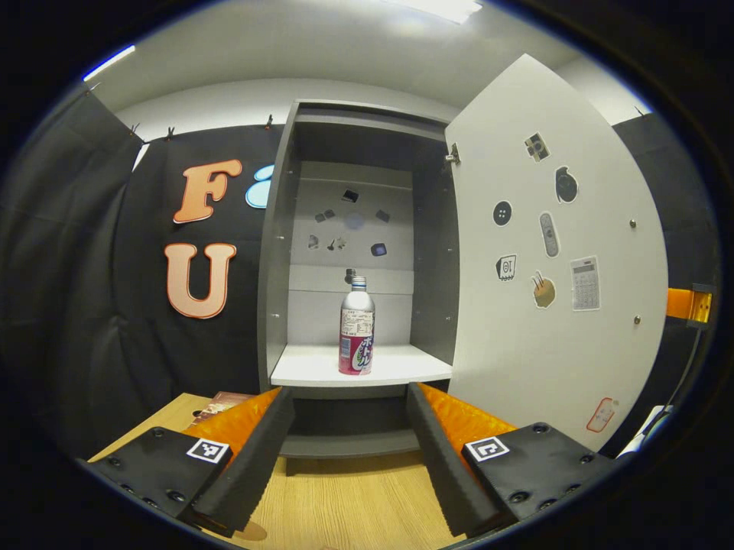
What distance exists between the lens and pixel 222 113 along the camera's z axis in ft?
2.660

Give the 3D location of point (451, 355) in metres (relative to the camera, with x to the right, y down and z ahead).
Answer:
(0.179, 0.189, 0.463)

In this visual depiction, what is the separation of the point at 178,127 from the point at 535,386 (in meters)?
1.663

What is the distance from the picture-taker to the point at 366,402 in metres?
0.619

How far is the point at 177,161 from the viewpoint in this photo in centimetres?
74.5

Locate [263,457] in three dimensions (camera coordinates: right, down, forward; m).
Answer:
(-0.044, 0.094, 0.073)

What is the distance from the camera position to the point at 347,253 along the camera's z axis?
2.262ft

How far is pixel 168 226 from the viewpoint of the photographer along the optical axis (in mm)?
725

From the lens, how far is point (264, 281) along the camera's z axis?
352 millimetres

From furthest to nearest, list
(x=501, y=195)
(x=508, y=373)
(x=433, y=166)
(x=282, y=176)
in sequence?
(x=433, y=166), (x=282, y=176), (x=501, y=195), (x=508, y=373)

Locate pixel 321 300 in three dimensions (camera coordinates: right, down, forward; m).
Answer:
(-0.124, 0.080, 0.656)

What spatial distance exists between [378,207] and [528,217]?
50.4 centimetres

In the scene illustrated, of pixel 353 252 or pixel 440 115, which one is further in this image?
pixel 440 115

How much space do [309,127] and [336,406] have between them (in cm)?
80.5

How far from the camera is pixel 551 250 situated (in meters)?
0.238

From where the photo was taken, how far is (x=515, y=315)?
11.59 inches

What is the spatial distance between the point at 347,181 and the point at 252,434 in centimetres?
75.5

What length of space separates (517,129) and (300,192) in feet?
1.979

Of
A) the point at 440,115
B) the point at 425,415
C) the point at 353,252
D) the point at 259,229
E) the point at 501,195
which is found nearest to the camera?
the point at 425,415

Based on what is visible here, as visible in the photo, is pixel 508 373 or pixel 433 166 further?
pixel 433 166

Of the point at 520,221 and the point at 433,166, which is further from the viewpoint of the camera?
the point at 433,166

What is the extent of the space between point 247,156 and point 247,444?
109.9 centimetres

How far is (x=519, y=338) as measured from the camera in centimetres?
28.0
